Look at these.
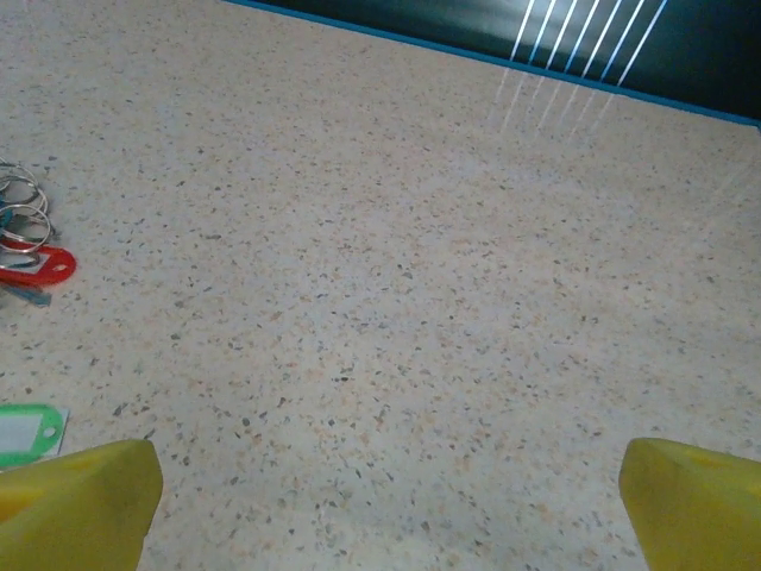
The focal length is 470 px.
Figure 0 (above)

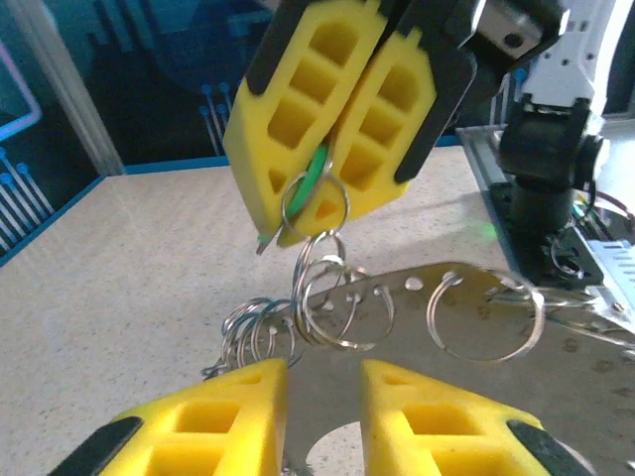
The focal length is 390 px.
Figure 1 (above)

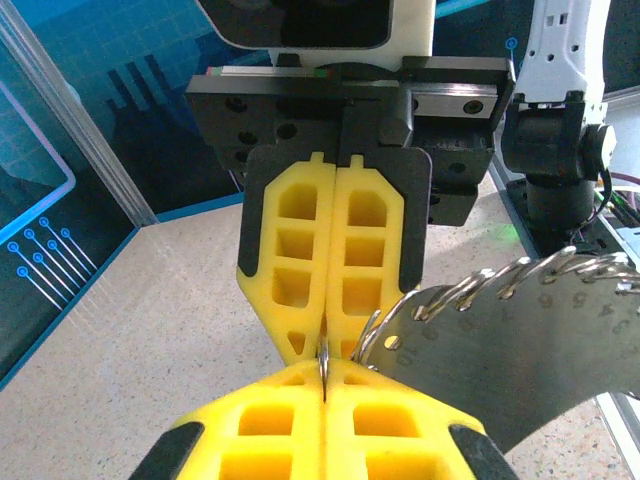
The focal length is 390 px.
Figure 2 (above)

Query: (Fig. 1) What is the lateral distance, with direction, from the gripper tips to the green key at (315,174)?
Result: left: 0.1 inches
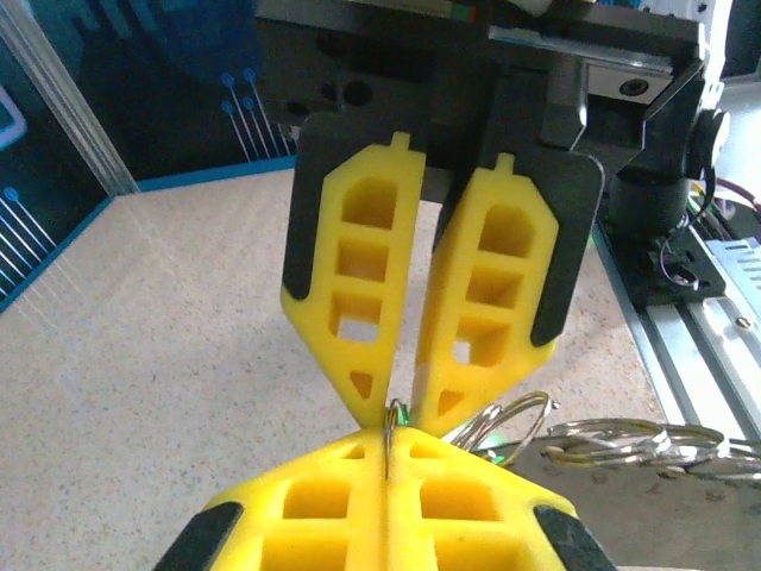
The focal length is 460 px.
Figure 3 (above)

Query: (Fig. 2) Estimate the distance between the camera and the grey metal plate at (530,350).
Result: 4.1 inches
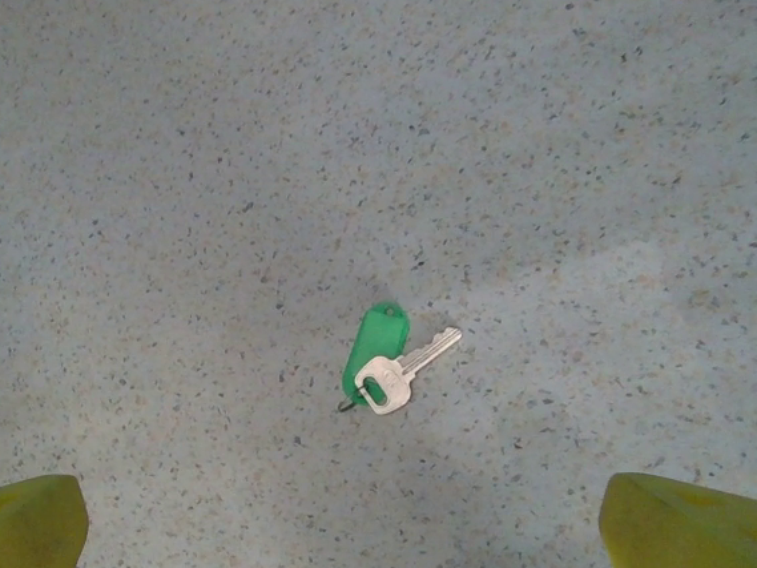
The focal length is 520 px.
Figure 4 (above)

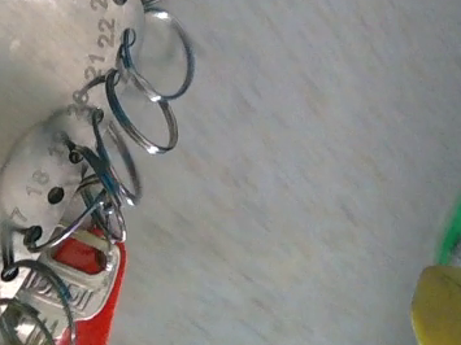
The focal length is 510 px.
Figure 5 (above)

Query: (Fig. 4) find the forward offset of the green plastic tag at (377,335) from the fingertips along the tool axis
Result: 5.7 inches
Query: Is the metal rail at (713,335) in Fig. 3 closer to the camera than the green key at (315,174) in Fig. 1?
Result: nope
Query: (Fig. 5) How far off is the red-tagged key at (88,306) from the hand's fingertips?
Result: 1.4 inches
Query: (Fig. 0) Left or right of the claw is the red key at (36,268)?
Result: left
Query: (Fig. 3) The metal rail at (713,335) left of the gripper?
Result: nope
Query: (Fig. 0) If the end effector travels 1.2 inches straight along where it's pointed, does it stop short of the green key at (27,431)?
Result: yep
